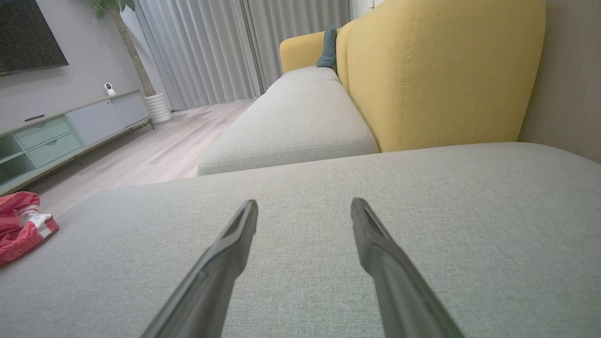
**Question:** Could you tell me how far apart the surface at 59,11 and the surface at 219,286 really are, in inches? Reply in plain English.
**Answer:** As the crow flies, the surface at 59,11 to the surface at 219,286 is 144.0 in.

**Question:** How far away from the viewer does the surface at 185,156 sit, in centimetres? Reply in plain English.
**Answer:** Along the camera's viewing axis, the surface at 185,156 is 182.4 cm out.

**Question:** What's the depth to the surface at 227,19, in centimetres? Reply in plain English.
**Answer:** The estimated depth of the surface at 227,19 from the camera is 318.2 cm.

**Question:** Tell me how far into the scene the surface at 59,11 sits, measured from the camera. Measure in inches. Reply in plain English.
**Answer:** From where the picture was taken, the surface at 59,11 is about 84.0 in away.

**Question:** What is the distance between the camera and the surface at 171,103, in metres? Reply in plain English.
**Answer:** The distance between the lens and the surface at 171,103 is 3.853 m.

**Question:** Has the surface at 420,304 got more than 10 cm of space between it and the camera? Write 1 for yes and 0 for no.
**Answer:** 0

